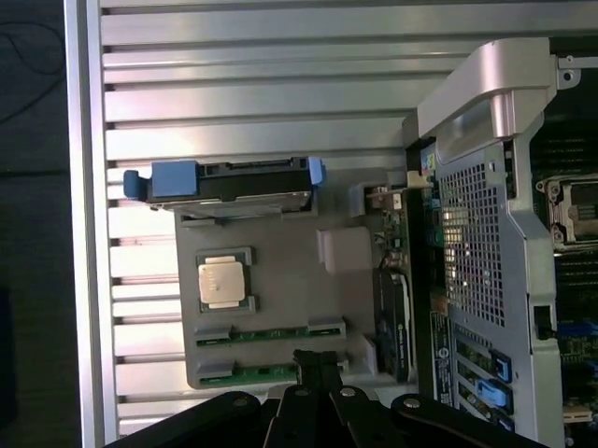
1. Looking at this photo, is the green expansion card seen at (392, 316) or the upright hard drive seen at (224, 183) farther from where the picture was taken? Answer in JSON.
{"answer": "green expansion card"}
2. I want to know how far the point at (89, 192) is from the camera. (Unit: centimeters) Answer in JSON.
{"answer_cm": 37.5}
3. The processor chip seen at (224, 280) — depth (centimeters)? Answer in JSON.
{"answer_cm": 35.3}
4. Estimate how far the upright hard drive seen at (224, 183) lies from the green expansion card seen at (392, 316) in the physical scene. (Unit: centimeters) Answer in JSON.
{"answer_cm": 17.7}
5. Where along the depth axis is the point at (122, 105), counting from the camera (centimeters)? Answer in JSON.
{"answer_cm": 37.6}
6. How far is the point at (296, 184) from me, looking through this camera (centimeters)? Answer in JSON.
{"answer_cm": 22.2}
